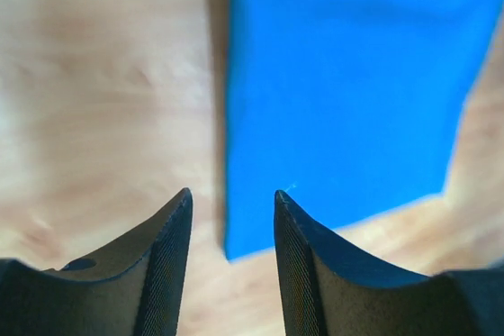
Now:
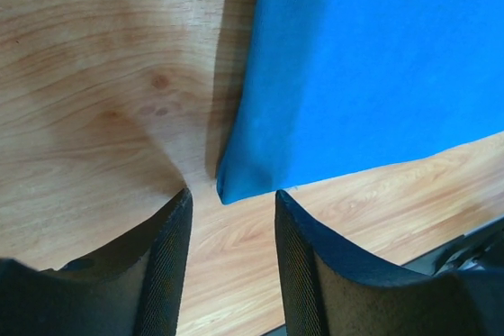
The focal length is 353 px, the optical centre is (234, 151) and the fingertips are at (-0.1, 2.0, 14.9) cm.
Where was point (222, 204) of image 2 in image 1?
[229, 263]
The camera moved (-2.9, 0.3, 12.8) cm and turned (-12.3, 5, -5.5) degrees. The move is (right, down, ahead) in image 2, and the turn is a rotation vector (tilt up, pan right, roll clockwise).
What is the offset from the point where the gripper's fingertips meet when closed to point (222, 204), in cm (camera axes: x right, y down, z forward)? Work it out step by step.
Same point in image 1: (229, 263)
Lens distortion: small
With the camera's turn undone = (229, 263) rotated by (12.3, -5, 5.5) degrees = (192, 182)
Disparity in x = 192 - 222 = -30 px
Pixels from centre = 192 - 234 = -42 px
Depth = (focal length * move right - pixels from centre * move ahead) / disparity = (353 * (-2.9) - (-42) * 12.8) / (-30) = (-1023.7 - (-537.6)) / (-30) = -486.1 / (-30) = 16.2 cm
Right of the camera = (x - centre x) * depth / focal length = (222 - 234) * 16.2 / 353 = -0.6 cm
Down from the camera = (y - centre y) * depth / focal length = (204 - 151) * 16.2 / 353 = 2.4 cm
Offset = (right, down, depth) - fingertips = (-0.6, 2.4, 16.2) - (-0.1, 2.0, 14.9) = (-0.5, 0.4, 1.3) cm
Between the fingers? maybe
